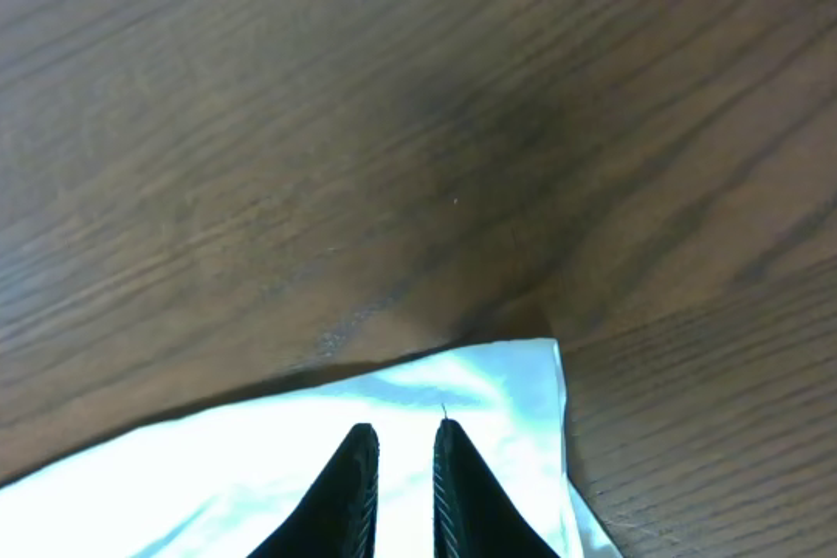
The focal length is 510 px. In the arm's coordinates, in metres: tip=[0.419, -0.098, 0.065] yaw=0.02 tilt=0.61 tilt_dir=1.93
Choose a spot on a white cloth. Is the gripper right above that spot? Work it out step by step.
White cloth: at (182, 490)
Going straight down, the gripper lands at: (460, 412)
Offset right in the picture ≈ -0.106 m
Offset up in the picture ≈ -0.033 m
Picture right, in the arm's axes = (cos(yaw), sin(yaw)) = (cos(0.02), sin(0.02)) = (1.000, 0.020)
Picture up, in the arm's axes = (-sin(yaw), cos(yaw)) = (-0.020, 1.000)
Move = offset right × picture right + offset up × picture up = -0.106 × (1.000, 0.020) + (-0.033) × (-0.020, 1.000) = (-0.105, -0.035) m
New position = tip + move = (0.419, -0.098) + (-0.105, -0.035) = (0.314, -0.133) m
Length of the move = √((-0.105)² + (-0.035)²) = 0.111 m
Lined up (within 0.02 m)? 0.111 ≥ 0.02, so no
